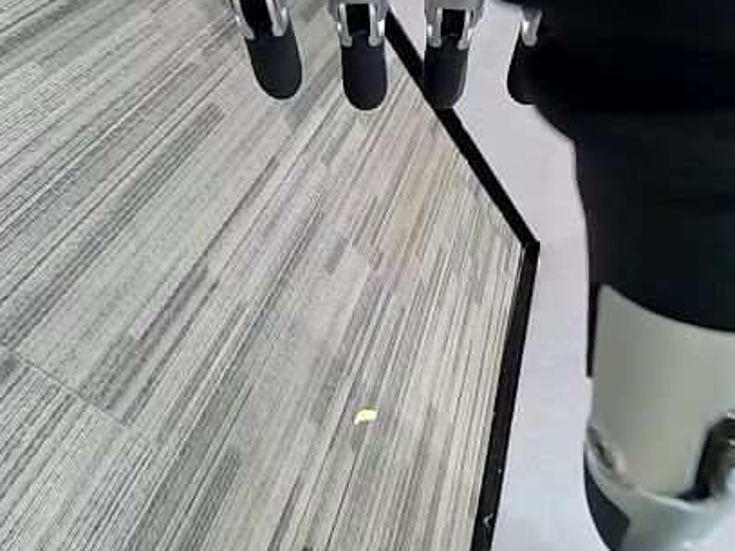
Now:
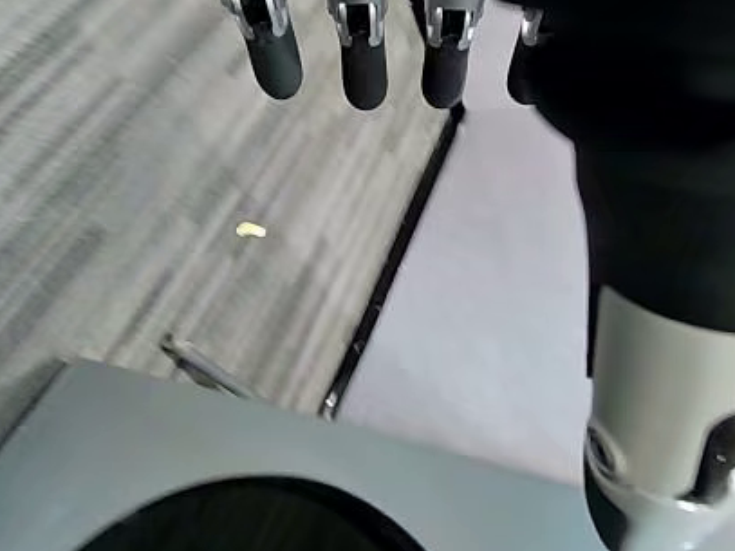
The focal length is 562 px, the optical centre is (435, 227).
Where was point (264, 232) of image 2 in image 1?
[376, 414]
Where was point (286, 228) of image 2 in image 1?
[396, 406]
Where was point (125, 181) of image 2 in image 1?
[254, 399]
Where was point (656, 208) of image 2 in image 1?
on the gripper
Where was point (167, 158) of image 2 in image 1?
[287, 366]
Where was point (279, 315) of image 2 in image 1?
[403, 501]
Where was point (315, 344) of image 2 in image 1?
[442, 525]
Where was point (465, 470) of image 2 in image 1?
out of view
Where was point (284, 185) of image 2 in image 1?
[389, 364]
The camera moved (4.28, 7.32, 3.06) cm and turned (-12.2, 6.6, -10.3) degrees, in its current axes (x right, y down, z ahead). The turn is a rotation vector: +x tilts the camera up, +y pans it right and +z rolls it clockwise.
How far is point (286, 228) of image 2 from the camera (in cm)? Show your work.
Same point in image 1: (396, 406)
Lens distortion: small
Without the rotation = (396, 406) rotated by (12.2, -6.6, 10.3) degrees = (313, 268)
Parallax in y = 268 - 228 = 40 px
Pixels from centre = 268 - 227 = 41 px
Depth = (focal length · move down - pixels from centre · move ahead) / parallax = (562 · 7.32 - 41 · 3.06) / 40 = (4113.84 - 125.46) / 40 = 3988.38 / 40 = 99.7 cm
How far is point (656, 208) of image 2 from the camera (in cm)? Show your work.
Same point in image 1: it moves with the camera, so can't triangulate
Depth by eye ≈ 7.9 cm
